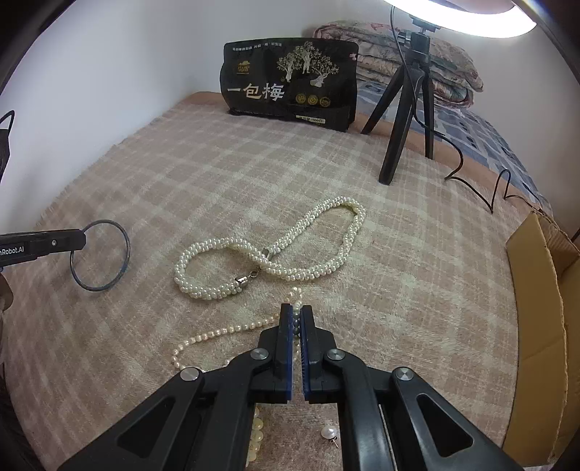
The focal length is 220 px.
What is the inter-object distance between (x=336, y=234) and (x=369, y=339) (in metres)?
0.087

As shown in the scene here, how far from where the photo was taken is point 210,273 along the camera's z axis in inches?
6.24

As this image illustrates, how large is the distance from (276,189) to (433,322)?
0.182 metres

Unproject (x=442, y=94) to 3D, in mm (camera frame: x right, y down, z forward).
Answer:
(621, -652, 589)

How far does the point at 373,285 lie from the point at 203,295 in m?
0.119

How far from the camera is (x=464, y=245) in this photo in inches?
6.97

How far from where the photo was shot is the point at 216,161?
245mm

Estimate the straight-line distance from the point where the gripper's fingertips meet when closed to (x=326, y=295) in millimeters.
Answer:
31

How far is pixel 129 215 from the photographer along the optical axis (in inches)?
7.57

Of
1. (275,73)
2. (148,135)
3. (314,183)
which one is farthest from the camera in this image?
(148,135)

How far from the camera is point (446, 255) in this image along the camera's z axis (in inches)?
6.67

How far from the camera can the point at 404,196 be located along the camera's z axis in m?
0.214

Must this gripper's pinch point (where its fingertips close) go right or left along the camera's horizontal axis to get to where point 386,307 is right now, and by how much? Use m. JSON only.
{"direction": "right", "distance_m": 0.065}

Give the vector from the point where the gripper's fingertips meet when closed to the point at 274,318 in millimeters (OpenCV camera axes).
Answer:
(-12, 6, 10)

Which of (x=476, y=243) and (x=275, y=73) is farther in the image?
(x=275, y=73)

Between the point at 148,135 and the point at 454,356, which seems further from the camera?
the point at 148,135

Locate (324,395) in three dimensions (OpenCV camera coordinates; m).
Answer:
(0.011, 0.047, 0.062)

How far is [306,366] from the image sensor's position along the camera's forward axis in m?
0.072

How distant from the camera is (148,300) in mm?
142

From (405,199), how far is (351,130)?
17.5cm

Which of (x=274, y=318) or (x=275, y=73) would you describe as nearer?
(x=274, y=318)

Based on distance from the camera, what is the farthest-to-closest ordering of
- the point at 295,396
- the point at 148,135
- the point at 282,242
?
the point at 148,135, the point at 282,242, the point at 295,396

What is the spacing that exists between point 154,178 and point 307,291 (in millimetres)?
228

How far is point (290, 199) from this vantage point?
0.672 feet

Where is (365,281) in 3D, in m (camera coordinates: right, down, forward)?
(0.054, 0.022, 0.155)

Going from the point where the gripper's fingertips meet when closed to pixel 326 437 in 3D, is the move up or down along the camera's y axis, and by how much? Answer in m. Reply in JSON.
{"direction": "down", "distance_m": 0.066}

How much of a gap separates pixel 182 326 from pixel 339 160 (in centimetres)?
24.0
